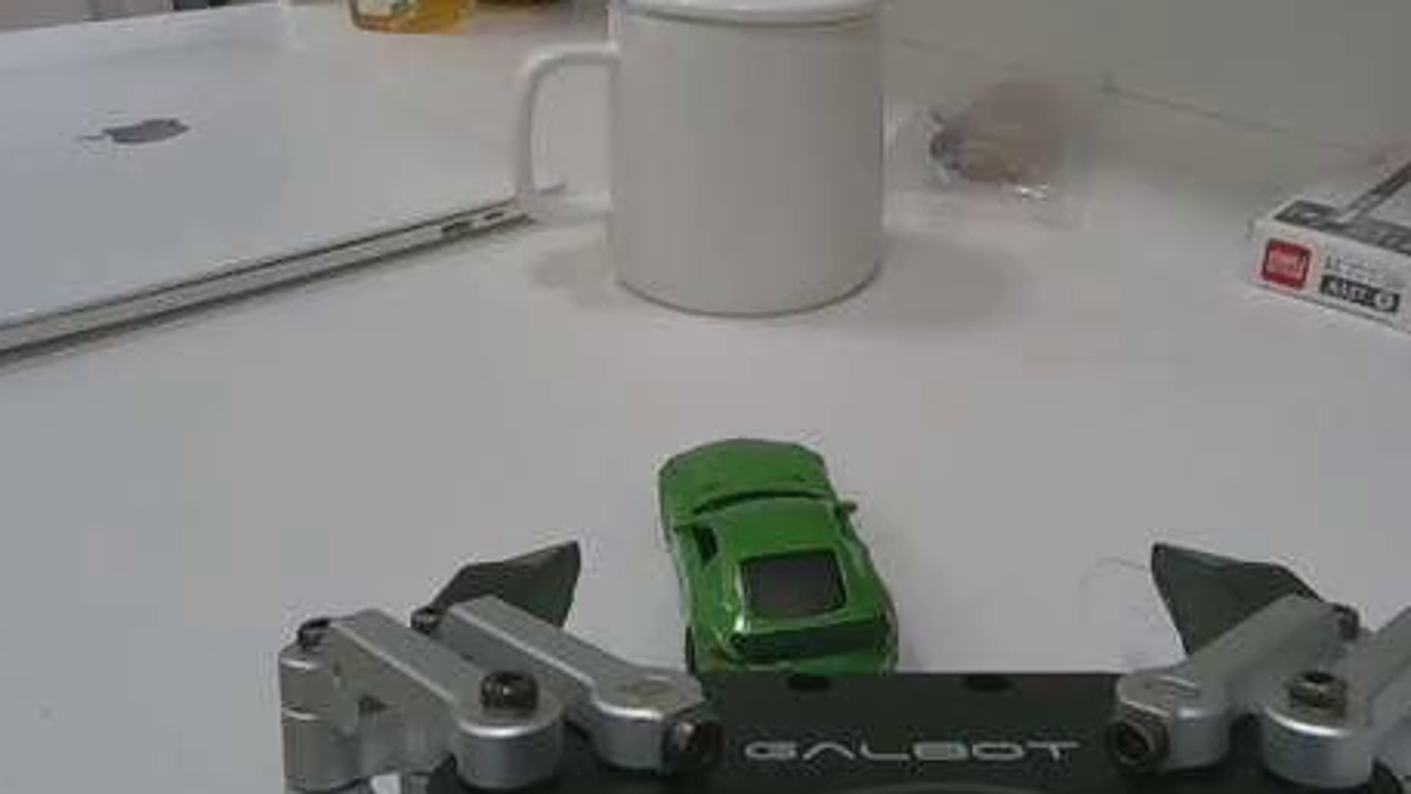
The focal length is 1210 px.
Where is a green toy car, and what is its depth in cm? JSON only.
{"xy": [770, 548], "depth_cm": 22.8}
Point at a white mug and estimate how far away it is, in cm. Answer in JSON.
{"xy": [736, 137], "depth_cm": 35.3}
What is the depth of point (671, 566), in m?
0.261
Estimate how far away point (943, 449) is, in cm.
30.8
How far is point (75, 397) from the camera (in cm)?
32.1
